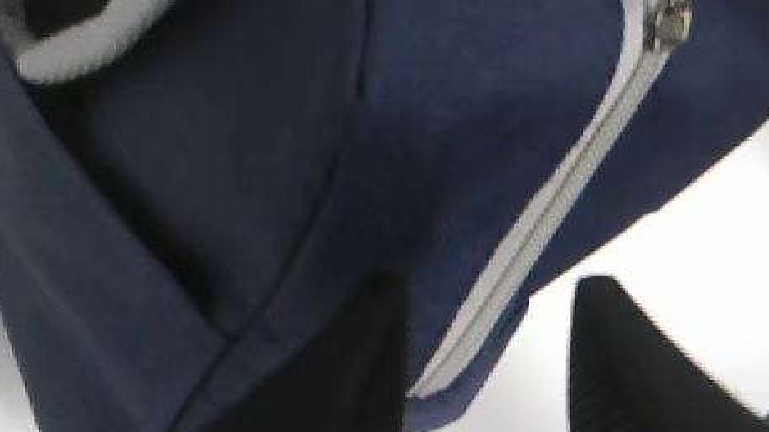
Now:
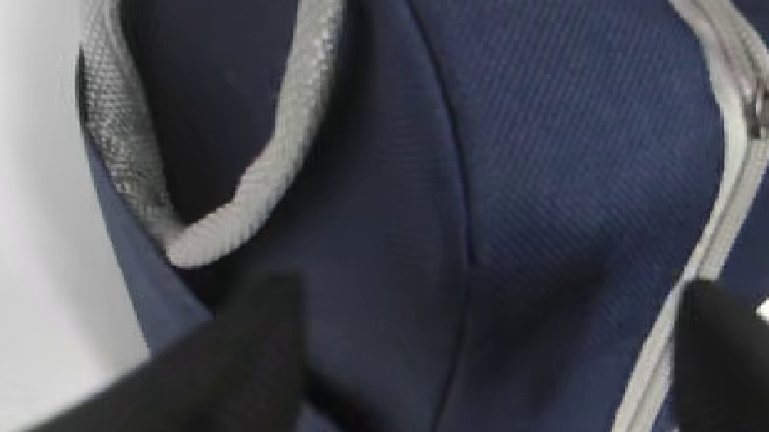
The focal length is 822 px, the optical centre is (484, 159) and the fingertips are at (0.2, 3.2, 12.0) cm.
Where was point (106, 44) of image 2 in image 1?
out of view
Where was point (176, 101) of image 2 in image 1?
out of view
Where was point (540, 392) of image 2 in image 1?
[393, 264]
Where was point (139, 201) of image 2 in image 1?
out of view
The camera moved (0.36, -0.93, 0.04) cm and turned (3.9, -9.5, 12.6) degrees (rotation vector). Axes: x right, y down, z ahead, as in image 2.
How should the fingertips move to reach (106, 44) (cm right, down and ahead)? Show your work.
Match in image 1: out of view, so can't triangulate
Depth ≈ 22.2 cm
Right of the camera = (x − centre x) × depth ÷ focal length = (106 − 484) × 22.2 ÷ 822 = -10.2 cm
Down from the camera = (y − centre y) × depth ÷ focal length = (44 − 159) × 22.2 ÷ 822 = -3.1 cm
Offset = (right, down, depth) − fingertips = (-10.2, -3.1, 22.2) − (0.2, 3.2, 12.0) = (-10.4, -6.3, 10.2) cm
Is that point where the fingertips would close? no
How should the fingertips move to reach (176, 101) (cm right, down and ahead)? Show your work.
Match in image 1: out of view, so can't triangulate
Depth ≈ 21.5 cm
Right of the camera = (x − centre x) × depth ÷ focal length = (176 − 484) × 21.5 ÷ 822 = -8.1 cm
Down from the camera = (y − centre y) × depth ÷ focal length = (101 − 159) × 21.5 ÷ 822 = -1.5 cm
Offset = (right, down, depth) − fingertips = (-8.1, -1.5, 21.5) − (0.2, 3.2, 12.0) = (-8.3, -4.7, 9.5) cm
Is that point where the fingertips would close? no
